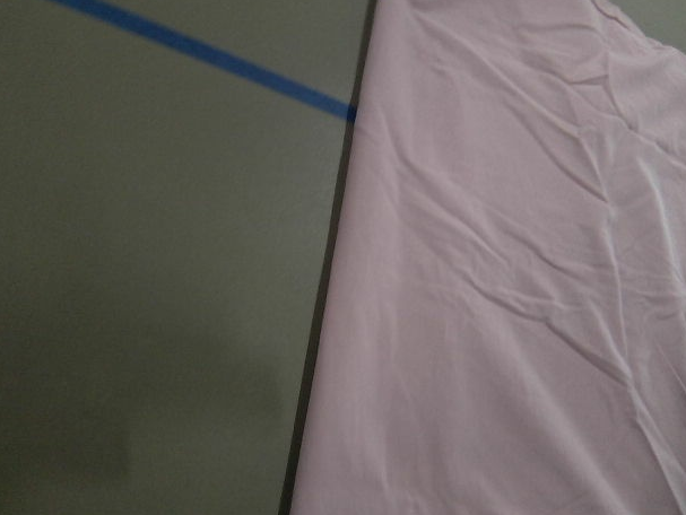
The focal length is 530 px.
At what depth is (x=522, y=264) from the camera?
0.29 meters

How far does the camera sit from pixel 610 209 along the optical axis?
34.1 centimetres

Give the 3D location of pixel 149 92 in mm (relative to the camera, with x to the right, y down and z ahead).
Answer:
(-82, -70, 222)

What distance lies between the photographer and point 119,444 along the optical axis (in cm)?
18.5

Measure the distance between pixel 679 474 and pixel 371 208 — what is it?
0.805 ft

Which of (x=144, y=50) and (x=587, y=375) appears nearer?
(x=144, y=50)

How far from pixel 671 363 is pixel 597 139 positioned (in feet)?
0.50

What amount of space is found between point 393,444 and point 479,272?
100 mm

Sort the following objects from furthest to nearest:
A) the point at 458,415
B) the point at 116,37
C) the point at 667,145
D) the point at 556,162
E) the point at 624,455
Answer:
the point at 667,145 > the point at 556,162 > the point at 624,455 > the point at 458,415 > the point at 116,37

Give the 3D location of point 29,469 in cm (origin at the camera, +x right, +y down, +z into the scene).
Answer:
(-10.3, 7.0, 17.2)

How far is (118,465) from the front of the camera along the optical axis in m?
0.18

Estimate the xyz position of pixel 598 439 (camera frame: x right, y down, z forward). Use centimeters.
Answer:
(13.9, 10.0, 28.7)

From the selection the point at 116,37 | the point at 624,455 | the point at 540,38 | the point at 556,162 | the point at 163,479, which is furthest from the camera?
the point at 540,38

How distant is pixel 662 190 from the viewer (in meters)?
0.37

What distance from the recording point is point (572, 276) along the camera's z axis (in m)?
0.31

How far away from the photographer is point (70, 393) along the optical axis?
7.18 inches

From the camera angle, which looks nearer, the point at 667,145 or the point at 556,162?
the point at 556,162

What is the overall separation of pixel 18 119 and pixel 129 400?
11.3 centimetres

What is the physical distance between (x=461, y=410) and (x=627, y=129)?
25.0 cm

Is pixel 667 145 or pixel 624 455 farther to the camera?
pixel 667 145

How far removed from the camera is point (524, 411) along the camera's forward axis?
0.27 m

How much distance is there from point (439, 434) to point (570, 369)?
96 mm

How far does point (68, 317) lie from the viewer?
188 millimetres
